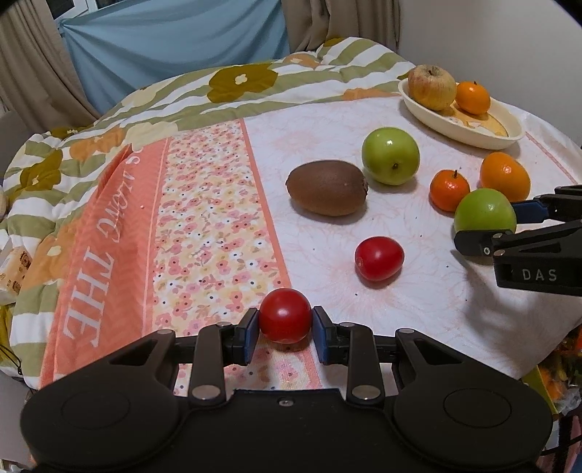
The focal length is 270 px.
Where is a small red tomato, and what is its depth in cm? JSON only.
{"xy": [284, 315], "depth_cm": 14.1}
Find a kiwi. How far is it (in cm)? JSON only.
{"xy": [326, 187], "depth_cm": 20.0}
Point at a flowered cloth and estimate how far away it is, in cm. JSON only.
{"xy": [204, 218], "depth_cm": 23.8}
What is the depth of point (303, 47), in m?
1.08
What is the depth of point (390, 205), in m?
0.22
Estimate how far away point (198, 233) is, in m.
0.23
